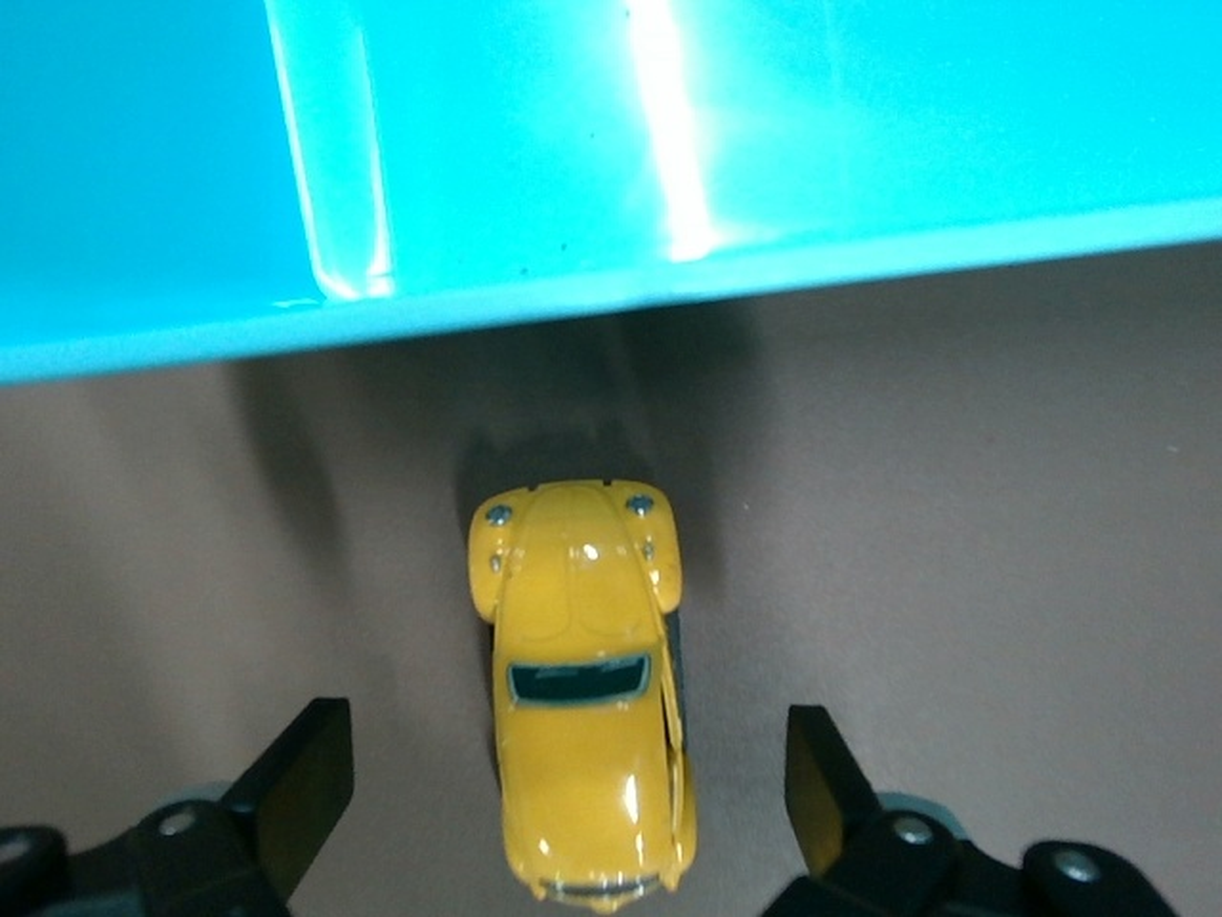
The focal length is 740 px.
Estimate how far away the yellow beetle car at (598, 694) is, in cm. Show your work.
True span ≈ 4.1 cm
Opposite edges: (495, 708), (679, 684)
Apparent span = √((679 − 495)² + (708 − 684)²) = 186 px
Depth = focal length × true span / apparent span = 740 × 4.1 / 186 = 16.3 cm
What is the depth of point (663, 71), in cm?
16.4
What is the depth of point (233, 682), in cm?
18.7
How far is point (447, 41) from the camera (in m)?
0.162
